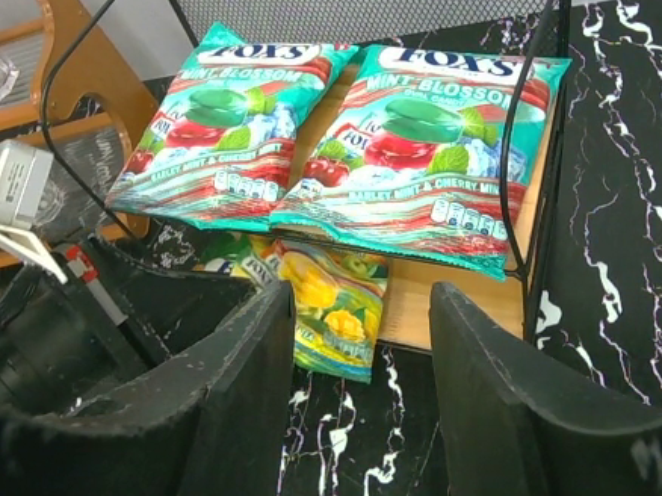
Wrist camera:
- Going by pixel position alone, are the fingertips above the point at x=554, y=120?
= no
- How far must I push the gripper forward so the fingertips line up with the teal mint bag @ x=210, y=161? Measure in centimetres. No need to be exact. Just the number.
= 18
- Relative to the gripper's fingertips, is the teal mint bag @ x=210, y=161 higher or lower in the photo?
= higher
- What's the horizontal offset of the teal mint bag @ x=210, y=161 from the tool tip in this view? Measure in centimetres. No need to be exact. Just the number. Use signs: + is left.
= 9
